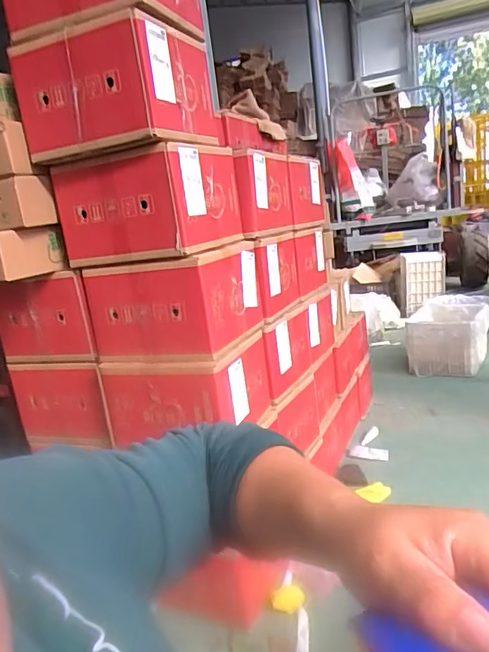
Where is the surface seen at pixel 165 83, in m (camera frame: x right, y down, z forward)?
(-0.158, -0.484, 1.022)

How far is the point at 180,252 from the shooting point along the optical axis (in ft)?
3.304

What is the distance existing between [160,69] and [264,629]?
120.4 cm

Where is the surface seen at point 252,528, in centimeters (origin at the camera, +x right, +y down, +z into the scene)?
(0.5, 14.4, 36.4)

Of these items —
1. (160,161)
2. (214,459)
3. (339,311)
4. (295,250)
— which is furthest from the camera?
(339,311)

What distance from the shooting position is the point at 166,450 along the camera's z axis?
401mm

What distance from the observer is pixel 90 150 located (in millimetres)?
1015

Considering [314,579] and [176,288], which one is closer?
[176,288]

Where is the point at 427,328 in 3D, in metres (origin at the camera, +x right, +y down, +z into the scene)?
(0.954, 0.012, 2.683)

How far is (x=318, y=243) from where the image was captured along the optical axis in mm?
1755

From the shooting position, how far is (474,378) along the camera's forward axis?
2596mm

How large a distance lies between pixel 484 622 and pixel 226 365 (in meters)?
0.895

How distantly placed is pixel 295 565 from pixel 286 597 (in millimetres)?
107

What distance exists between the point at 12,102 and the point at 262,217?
24.14 inches

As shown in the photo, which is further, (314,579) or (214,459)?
(314,579)

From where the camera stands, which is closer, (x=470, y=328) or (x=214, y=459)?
(x=214, y=459)

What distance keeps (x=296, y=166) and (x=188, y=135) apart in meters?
0.567

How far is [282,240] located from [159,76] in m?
0.551

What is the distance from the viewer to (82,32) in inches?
37.82

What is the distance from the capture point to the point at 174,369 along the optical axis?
108.2 centimetres

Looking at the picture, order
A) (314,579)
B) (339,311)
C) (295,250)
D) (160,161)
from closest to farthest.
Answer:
1. (160,161)
2. (314,579)
3. (295,250)
4. (339,311)

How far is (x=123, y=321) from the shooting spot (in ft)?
3.687

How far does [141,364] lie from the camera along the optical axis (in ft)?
3.640
